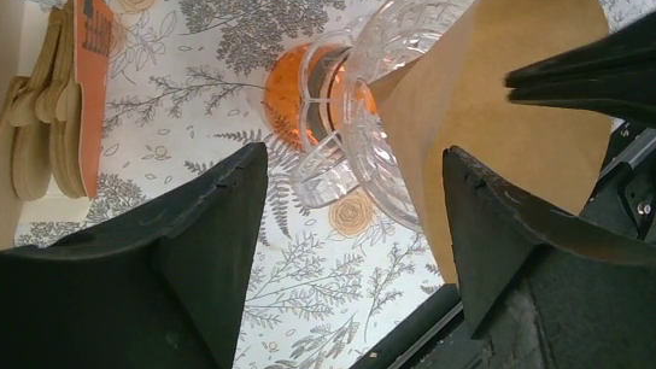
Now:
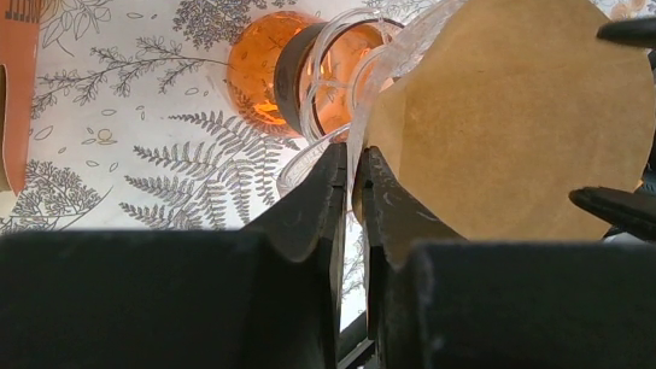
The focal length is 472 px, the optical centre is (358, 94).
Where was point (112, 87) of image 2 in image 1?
[167, 110]
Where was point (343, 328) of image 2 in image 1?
[377, 341]
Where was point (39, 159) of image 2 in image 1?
[107, 172]
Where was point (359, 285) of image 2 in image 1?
[395, 295]
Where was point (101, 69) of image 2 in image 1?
[158, 94]
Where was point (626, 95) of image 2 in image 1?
hidden
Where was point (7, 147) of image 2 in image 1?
[82, 154]
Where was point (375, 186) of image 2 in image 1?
on the gripper
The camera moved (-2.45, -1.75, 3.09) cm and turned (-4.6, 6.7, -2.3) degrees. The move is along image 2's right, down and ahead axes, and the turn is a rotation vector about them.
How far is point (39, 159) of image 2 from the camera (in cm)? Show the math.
Same point in image 1: (107, 172)
Lens distortion: small
With the camera's turn undone = (107, 172) rotated by (4.6, -6.7, 2.3) degrees = (32, 126)
Parallax in y = 126 − 159 = -33 px
Pixels from centre = 126 − 94 = 32 px
Depth = (focal length × move down − pixels from centre × move ahead) ÷ parallax = (472 × (-1.75) − 32 × 3.09) ÷ (-33) = (-826 − 98.88) ÷ (-33) = -924.88 ÷ (-33) = 28.0 cm
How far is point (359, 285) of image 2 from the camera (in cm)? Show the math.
Same point in image 1: (395, 295)
Lens distortion: small
With the camera's turn undone = (395, 295) rotated by (4.6, -6.7, 2.3) degrees = (332, 252)
Parallax in y = 252 − 285 = -33 px
Pixels from centre = 252 − 94 = 158 px
Depth = (focal length × move down − pixels from centre × move ahead) ÷ parallax = (472 × (-1.75) − 158 × 3.09) ÷ (-33) = (-826 − 488.22) ÷ (-33) = -1314.22 ÷ (-33) = 39.8 cm
